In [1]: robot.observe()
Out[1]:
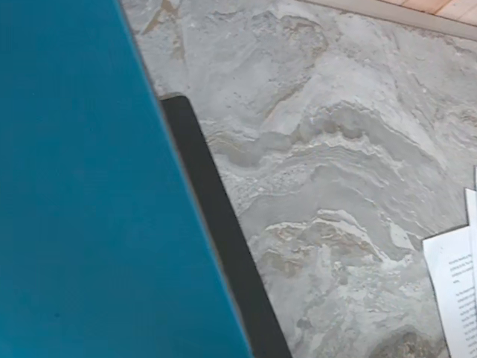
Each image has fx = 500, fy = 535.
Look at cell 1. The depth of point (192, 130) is 37.7 centimetres.
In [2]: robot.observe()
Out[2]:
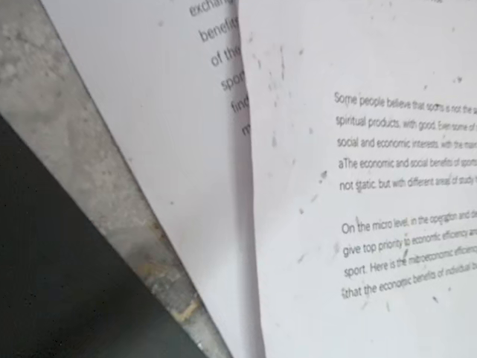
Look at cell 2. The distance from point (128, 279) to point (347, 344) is 7.4 centimetres.
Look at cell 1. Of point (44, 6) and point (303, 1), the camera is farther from point (303, 1).
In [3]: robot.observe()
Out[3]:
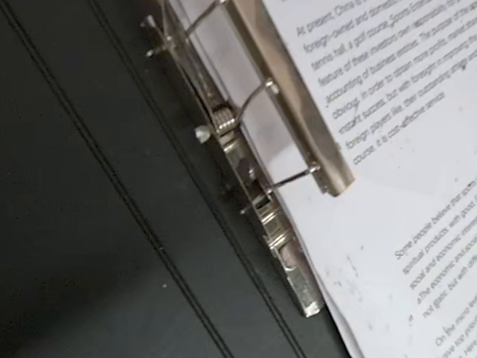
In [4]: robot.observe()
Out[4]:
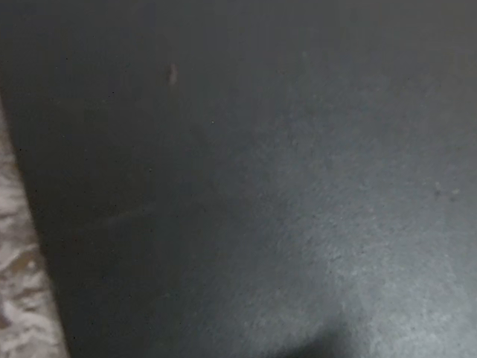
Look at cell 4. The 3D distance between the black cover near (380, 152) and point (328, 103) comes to 1.5 centimetres.
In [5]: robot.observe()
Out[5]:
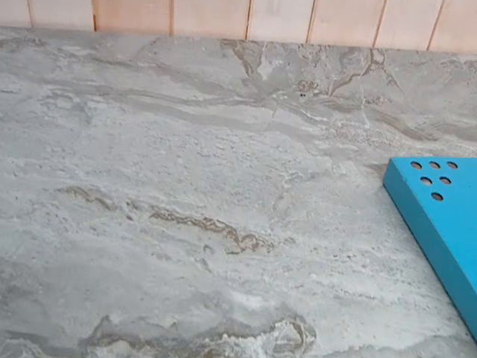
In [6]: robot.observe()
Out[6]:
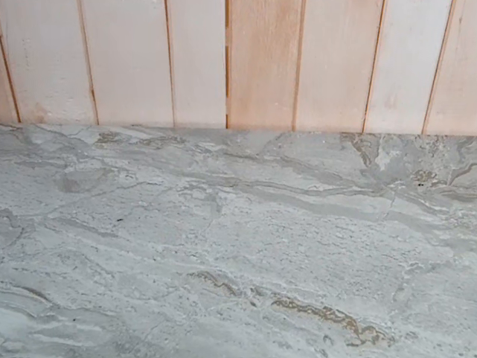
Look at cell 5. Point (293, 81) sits 42.2 centimetres from the camera.
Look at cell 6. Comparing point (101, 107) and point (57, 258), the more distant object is point (101, 107).
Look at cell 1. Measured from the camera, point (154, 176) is 11.0 centimetres away.
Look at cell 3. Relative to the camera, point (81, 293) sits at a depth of 13.9 centimetres.
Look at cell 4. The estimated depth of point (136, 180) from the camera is 8.9 centimetres.
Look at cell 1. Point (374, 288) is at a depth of 43.0 centimetres.
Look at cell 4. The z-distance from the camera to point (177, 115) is 9.0 centimetres.
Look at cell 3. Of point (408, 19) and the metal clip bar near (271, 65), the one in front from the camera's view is the metal clip bar near (271, 65).
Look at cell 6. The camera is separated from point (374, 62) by 47.3 centimetres.
